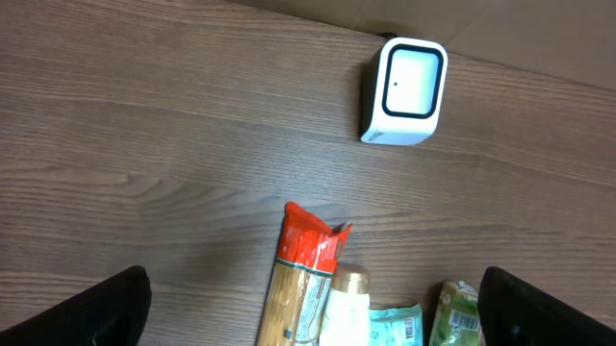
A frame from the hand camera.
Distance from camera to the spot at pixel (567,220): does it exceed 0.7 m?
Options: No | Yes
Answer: No
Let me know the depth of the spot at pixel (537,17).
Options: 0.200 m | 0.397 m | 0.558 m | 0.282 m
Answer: 0.397 m
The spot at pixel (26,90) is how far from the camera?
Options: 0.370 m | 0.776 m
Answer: 0.370 m
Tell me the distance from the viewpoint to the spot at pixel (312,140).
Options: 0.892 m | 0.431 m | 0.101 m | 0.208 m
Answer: 0.431 m
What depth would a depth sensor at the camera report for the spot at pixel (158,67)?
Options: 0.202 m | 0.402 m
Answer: 0.402 m
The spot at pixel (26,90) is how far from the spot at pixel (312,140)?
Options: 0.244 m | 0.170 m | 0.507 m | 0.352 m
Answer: 0.352 m
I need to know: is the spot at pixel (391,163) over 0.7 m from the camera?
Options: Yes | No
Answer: No
